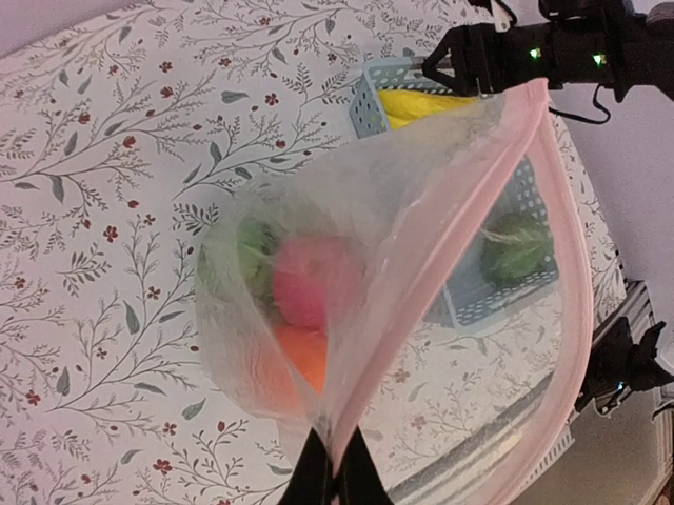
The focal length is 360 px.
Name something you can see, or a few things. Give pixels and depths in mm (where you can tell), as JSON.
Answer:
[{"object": "zipper", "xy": [413, 305]}, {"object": "green toy", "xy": [516, 247], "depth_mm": 413}, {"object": "basket", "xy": [369, 100], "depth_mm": 362}, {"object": "bag", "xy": [317, 210]}]

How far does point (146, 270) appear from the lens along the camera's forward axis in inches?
12.96

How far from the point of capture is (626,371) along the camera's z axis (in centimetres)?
38.8

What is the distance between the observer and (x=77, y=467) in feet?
0.879

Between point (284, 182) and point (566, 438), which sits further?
point (566, 438)

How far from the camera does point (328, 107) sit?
0.410 m

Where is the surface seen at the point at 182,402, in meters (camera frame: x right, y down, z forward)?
(-0.151, 0.155, 0.315)

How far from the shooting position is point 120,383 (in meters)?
0.302

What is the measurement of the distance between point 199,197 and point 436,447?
39.1cm

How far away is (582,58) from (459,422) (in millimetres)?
401

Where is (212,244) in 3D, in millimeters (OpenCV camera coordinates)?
(-122, -3, 348)

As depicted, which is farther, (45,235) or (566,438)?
(566,438)

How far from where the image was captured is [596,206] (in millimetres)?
516

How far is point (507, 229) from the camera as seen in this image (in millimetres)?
418

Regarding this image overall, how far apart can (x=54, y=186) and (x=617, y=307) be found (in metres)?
0.854

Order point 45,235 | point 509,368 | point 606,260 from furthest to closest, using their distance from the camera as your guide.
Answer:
point 606,260 → point 509,368 → point 45,235

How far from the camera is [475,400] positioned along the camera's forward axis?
1.289 ft

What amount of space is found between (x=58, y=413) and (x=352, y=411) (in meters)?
0.383
